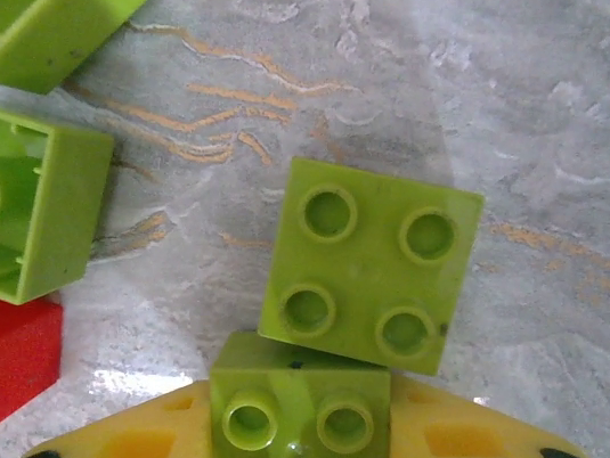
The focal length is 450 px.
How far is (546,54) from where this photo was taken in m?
0.08

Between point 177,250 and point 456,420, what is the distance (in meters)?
0.06

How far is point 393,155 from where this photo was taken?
0.293 feet

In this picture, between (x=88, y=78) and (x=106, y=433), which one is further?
(x=88, y=78)

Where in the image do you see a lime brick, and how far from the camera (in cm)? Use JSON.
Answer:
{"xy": [300, 417], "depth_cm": 7.4}

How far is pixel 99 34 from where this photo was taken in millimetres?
85

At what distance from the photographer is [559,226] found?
0.09m

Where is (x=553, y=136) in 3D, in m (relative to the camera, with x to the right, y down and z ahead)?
(0.048, -0.018, 0.086)

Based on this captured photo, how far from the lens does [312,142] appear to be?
91mm

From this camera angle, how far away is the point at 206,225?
95 millimetres

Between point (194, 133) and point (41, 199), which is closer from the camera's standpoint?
point (41, 199)

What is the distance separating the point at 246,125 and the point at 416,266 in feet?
0.15

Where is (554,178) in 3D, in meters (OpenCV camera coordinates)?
(0.048, -0.010, 0.087)

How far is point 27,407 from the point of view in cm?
10.5

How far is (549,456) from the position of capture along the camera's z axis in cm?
6.1

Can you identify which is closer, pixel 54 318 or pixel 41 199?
pixel 41 199

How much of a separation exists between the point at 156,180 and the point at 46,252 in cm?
2.7
